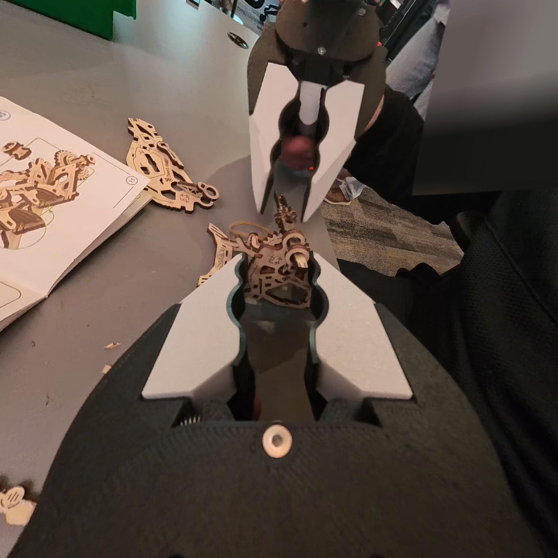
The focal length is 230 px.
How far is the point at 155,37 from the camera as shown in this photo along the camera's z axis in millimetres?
266

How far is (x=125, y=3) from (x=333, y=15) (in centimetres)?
18.7

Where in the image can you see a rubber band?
[241, 227]

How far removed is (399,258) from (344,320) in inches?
74.64

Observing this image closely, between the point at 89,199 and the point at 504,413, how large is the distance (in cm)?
27.7

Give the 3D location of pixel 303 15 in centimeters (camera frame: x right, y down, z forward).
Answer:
(1.7, -18.1, 16.1)

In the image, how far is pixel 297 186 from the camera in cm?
27.4

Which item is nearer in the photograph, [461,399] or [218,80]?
[461,399]

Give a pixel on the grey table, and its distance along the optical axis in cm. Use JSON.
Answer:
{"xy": [168, 90], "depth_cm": 23.7}

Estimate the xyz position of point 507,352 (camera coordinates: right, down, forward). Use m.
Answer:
(0.147, 0.047, 0.150)

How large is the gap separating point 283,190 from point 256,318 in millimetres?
153

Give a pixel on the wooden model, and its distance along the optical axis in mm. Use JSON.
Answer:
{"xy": [279, 268], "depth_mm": 140}

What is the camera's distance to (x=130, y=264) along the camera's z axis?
14.5cm

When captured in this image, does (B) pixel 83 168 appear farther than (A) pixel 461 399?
Yes

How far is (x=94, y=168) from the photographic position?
0.141 meters

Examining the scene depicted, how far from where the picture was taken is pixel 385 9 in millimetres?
1328

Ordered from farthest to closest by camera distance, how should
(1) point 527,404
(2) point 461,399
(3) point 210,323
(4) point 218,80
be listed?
(4) point 218,80, (1) point 527,404, (3) point 210,323, (2) point 461,399

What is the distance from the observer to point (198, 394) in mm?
63

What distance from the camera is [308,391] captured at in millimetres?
165

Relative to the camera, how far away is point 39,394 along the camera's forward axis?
0.338 ft

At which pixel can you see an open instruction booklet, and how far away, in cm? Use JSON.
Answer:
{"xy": [61, 211], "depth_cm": 12.8}
